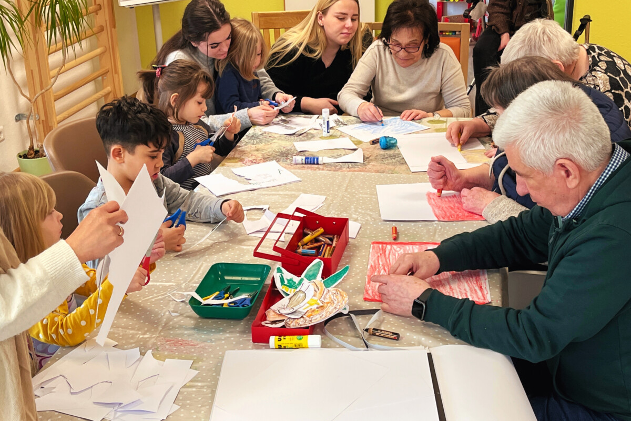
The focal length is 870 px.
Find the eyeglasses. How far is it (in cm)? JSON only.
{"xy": [400, 48], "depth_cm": 299.6}
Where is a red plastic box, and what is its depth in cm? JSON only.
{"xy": [311, 224], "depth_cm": 197.1}
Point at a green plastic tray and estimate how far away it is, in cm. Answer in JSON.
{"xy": [233, 279], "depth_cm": 183.1}
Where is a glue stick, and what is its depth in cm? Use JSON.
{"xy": [296, 341], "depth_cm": 159.5}
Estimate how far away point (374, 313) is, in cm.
168.4
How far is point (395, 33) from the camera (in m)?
2.977
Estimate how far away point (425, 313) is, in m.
1.632
